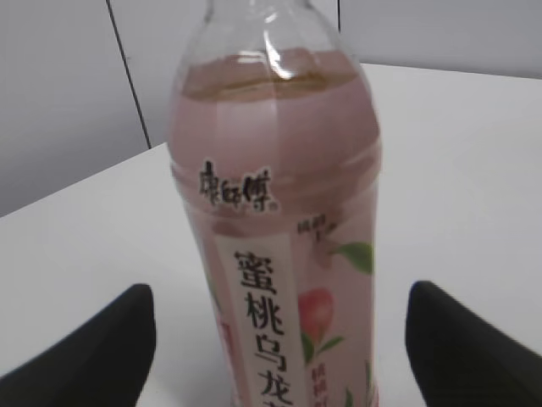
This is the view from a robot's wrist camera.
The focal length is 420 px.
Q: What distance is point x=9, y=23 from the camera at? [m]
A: Close to 0.449 m.
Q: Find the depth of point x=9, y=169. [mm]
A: About 489 mm.
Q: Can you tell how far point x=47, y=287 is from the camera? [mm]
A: 303 mm from the camera.
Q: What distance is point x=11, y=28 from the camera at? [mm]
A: Its depth is about 451 mm.
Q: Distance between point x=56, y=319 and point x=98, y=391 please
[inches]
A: Best guess: 8.7 in.
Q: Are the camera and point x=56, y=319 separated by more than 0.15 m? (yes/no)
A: Yes
